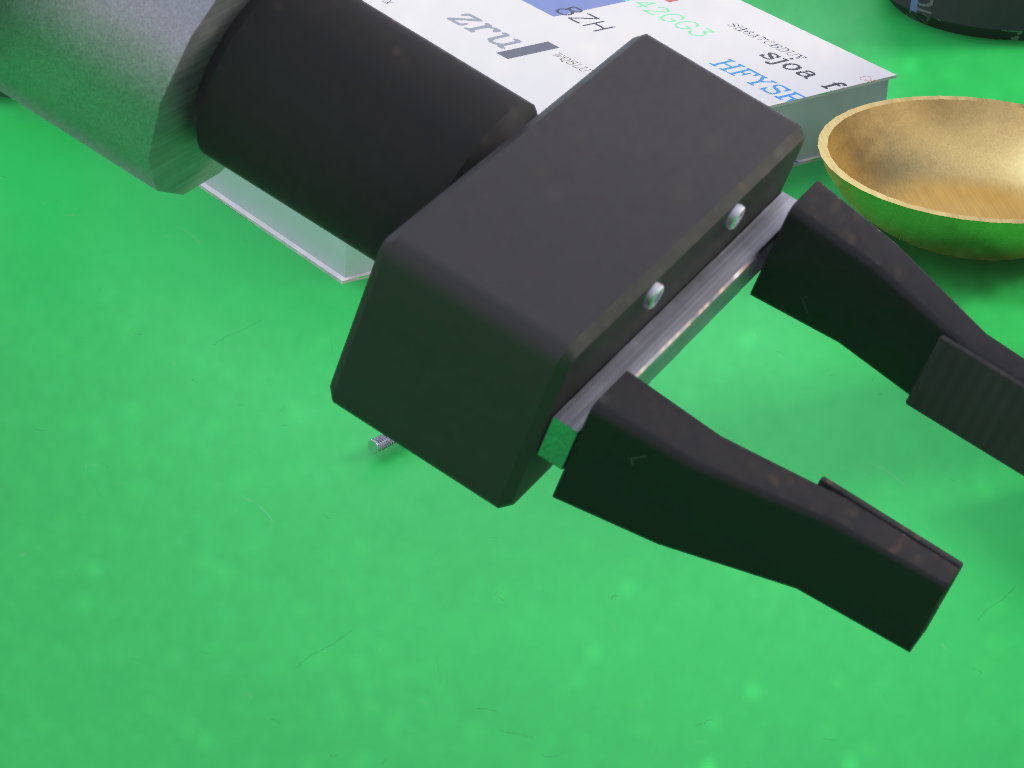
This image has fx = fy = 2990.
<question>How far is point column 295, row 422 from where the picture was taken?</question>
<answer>80.9cm.</answer>
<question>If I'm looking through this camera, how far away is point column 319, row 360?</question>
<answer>It's about 84.3cm away.</answer>
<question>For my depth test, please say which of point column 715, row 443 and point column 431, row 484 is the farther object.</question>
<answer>Point column 431, row 484 is deeper.</answer>
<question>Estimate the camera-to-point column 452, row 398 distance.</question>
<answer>About 51.3cm.</answer>
